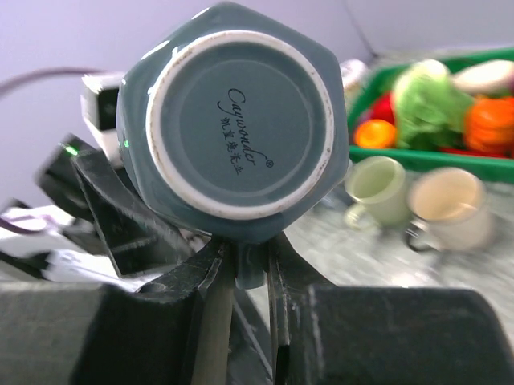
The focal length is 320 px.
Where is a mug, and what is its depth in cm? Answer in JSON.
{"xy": [448, 198], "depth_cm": 45.1}
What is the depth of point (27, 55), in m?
0.591
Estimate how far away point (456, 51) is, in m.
0.694
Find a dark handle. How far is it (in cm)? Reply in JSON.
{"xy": [411, 234], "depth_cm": 47.6}
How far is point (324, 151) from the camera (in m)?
0.080
